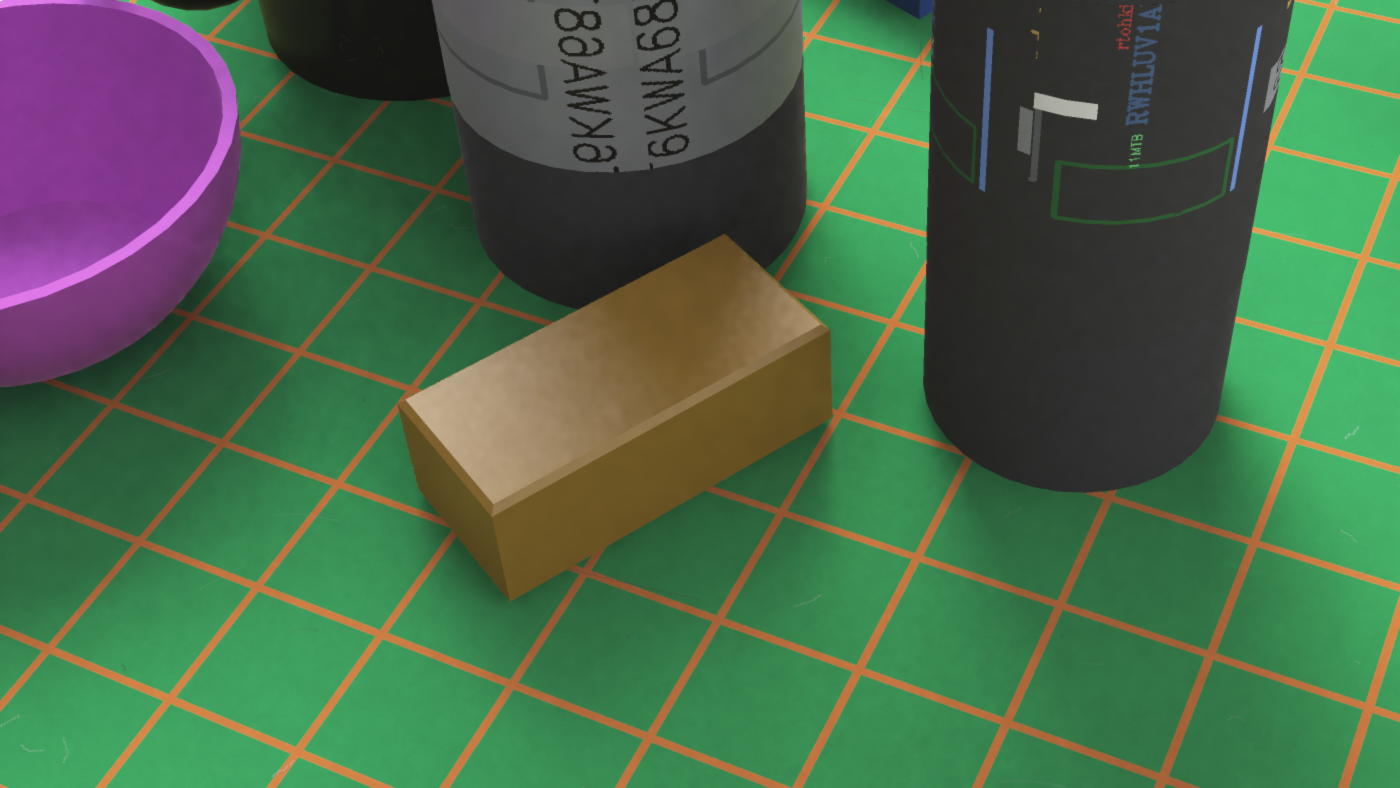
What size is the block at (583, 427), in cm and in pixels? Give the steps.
Actual span ≈ 8.1 cm
Opposite edges: (437, 511), (801, 304)
Span in pixels = sqrt((801 - 437)^2 + (511 - 304)^2) = 419 px
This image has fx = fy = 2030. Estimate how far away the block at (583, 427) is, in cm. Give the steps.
Distance = focal length * actual span / span in pixels = 2030 * 8.1 / 419 = 39.2 cm
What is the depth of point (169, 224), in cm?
39.7
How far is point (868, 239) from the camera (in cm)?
44.7
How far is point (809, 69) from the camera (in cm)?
49.0
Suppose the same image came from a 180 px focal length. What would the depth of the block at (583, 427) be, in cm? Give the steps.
Distance = focal length * actual span / span in pixels = 180 * 8.1 / 419 = 3.5 cm
